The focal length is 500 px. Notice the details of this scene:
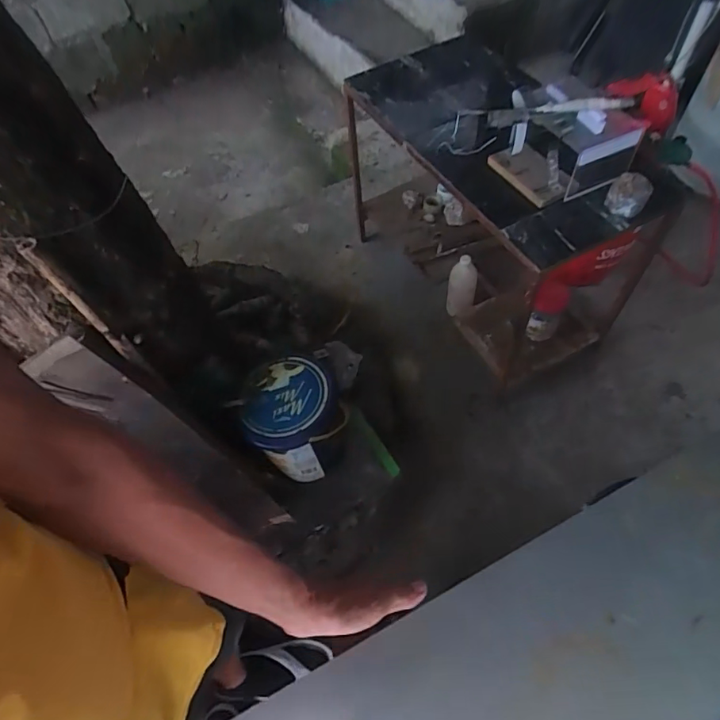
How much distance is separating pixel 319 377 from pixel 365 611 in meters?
0.723

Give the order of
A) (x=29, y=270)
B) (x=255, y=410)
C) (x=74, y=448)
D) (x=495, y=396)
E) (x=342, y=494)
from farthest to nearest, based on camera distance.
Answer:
(x=495, y=396), (x=342, y=494), (x=255, y=410), (x=29, y=270), (x=74, y=448)

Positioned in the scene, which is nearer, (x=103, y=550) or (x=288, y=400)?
(x=103, y=550)

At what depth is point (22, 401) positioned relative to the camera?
0.277m

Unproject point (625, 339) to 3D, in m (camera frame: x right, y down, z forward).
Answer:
(0.914, -0.070, 1.727)

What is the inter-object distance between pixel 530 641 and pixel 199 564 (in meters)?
0.322

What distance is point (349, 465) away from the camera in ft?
4.062

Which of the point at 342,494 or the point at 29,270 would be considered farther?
the point at 342,494

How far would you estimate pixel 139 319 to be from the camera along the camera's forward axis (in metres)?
0.922

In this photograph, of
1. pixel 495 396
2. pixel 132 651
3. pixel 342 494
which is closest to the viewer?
pixel 132 651

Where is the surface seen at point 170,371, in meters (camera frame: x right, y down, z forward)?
(-0.377, 0.023, 0.995)

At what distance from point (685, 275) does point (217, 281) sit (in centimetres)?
157.1

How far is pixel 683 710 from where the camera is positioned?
446 millimetres

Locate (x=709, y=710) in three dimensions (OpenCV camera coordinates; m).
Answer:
(0.310, 0.311, 0.445)

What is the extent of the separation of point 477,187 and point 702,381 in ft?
3.111

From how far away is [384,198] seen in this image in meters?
1.925

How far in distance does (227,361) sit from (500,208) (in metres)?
0.705

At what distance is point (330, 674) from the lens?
18.83 inches

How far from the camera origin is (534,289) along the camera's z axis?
1063 mm

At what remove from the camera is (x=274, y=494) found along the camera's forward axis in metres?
1.159

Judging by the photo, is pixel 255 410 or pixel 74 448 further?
pixel 255 410

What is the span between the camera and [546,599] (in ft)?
1.623

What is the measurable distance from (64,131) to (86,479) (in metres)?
0.645
